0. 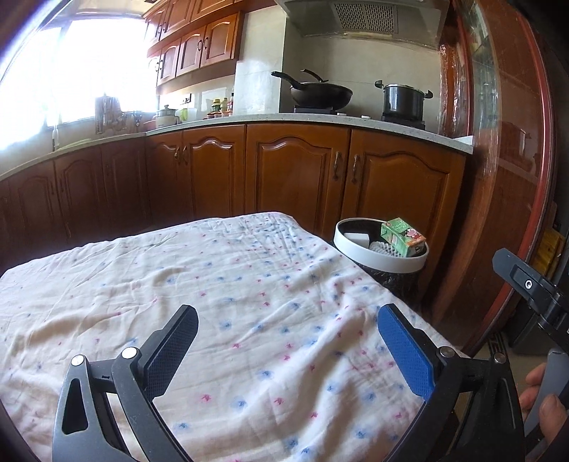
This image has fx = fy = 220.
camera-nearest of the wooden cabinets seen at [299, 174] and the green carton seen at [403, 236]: The green carton.
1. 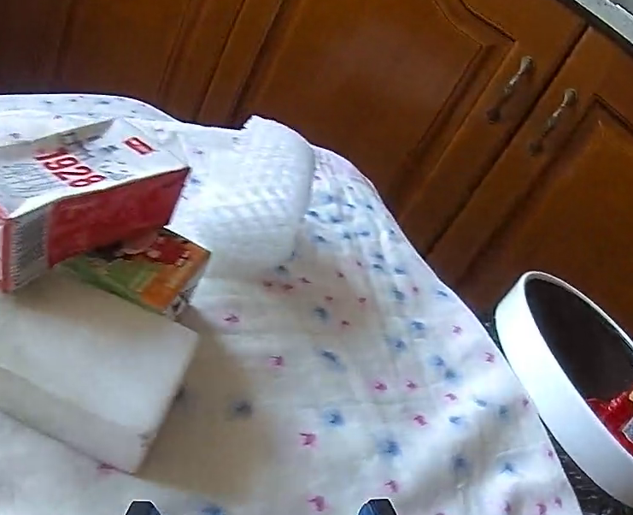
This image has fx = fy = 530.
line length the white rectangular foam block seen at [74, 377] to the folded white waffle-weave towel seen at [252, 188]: 0.134 meters.
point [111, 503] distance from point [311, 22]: 0.759 meters.
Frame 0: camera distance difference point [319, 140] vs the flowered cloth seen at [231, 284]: 0.468 meters.
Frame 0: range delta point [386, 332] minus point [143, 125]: -1.302 meters.
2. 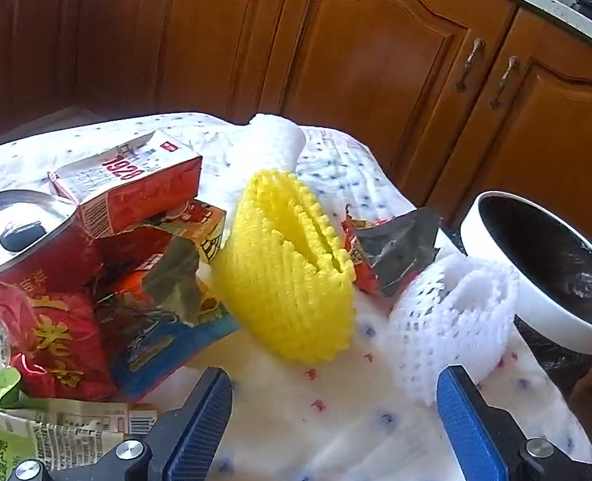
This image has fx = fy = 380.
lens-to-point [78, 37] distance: 1.146 meters.
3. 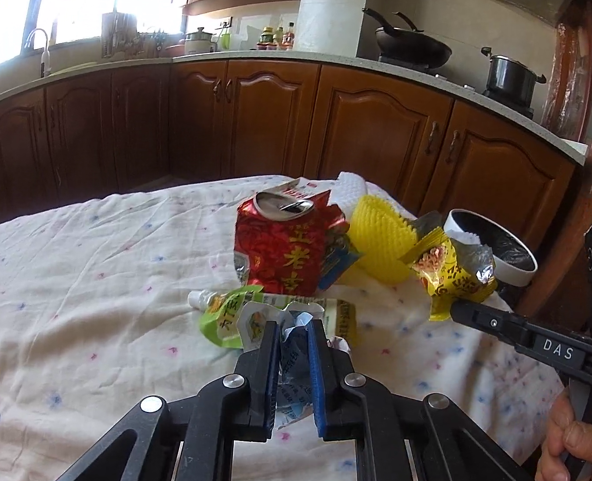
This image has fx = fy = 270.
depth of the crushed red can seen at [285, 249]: 0.273 meters.
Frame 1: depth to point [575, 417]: 0.273 meters.
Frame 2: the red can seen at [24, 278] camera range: 0.107 meters.
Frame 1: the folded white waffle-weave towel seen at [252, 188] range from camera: 0.255 meters.
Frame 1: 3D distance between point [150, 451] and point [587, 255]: 0.709 meters.
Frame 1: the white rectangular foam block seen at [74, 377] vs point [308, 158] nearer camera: The white rectangular foam block seen at [74, 377].
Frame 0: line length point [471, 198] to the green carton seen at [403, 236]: 0.578 meters.
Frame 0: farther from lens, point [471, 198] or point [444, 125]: Point [444, 125].
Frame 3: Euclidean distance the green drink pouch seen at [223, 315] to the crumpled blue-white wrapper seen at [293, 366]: 0.144 meters.
